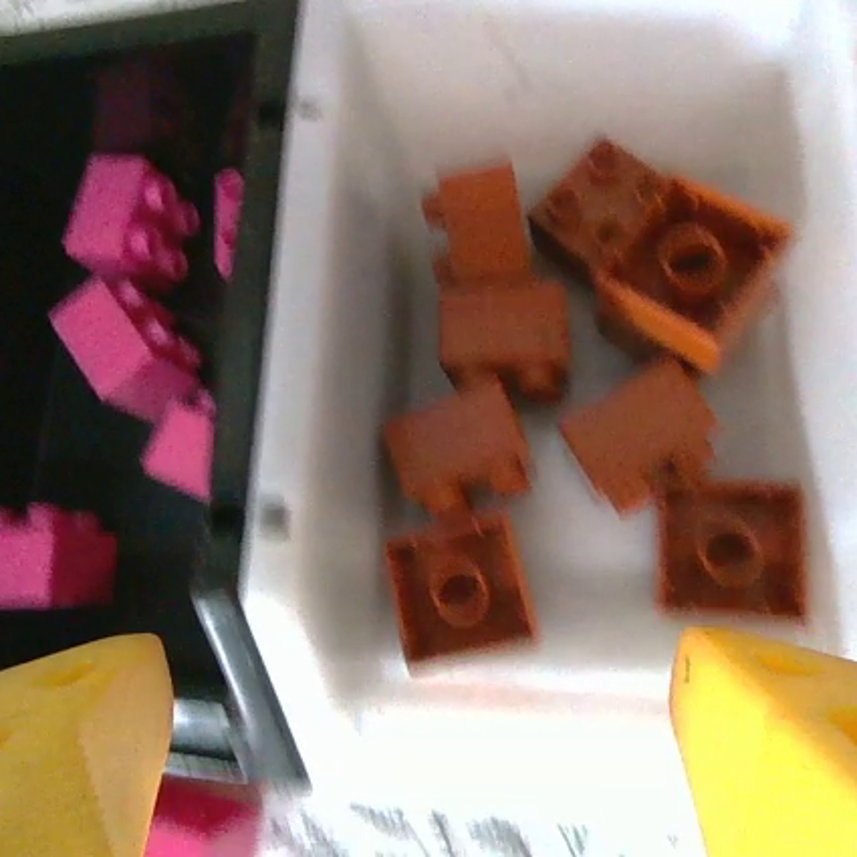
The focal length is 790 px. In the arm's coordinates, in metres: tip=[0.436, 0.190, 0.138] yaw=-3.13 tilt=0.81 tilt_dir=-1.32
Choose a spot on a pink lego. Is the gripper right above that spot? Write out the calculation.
Pink lego: pixel (47, 559)
Where the gripper would land: (530, 660)
Offset right in the picture ≈ -0.121 m
Offset up in the picture ≈ 0.026 m
Picture right, in the arm's axes = (cos(yaw), sin(yaw)) = (cos(-3.13), sin(-3.13)) = (-1.000, -0.012)
Picture up, in the arm's axes = (-sin(yaw), cos(yaw)) = (0.012, -1.000)
Move = offset right × picture right + offset up × picture up = -0.121 × (-1.000, -0.012) + 0.026 × (0.012, -1.000) = (0.121, -0.025) m
Target = tip + move = (0.436, 0.190) + (0.121, -0.025) = (0.557, 0.165) m
Length of the move = √(0.121² + (-0.025)²) = 0.124 m
Lined up (within 0.02 m)? 0.124 ≥ 0.02, so no
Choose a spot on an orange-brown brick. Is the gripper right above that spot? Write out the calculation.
Orange-brown brick: pixel (454, 573)
Where the gripper would land: (530, 660)
Offset right in the picture ≈ -0.015 m
Offset up in the picture ≈ 0.020 m
Picture right, in the arm's axes = (cos(yaw), sin(yaw)) = (cos(-3.13), sin(-3.13)) = (-1.000, -0.012)
Picture up, in the arm's axes = (-sin(yaw), cos(yaw)) = (0.012, -1.000)
Move = offset right × picture right + offset up × picture up = -0.015 × (-1.000, -0.012) + 0.020 × (0.012, -1.000) = (0.015, -0.020) m
Target = tip + move = (0.436, 0.190) + (0.015, -0.020) = (0.451, 0.170) m
Length of the move = √(0.015² + (-0.020)²) = 0.025 m
Lined up (within 0.02 m)? 0.025 ≥ 0.02, so no
